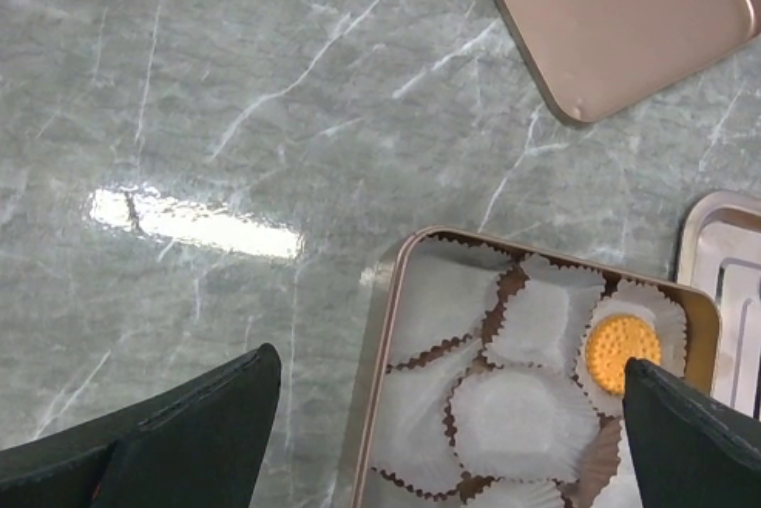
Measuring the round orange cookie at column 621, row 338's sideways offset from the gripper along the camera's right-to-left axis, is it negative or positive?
negative

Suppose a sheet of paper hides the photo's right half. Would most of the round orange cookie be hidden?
yes

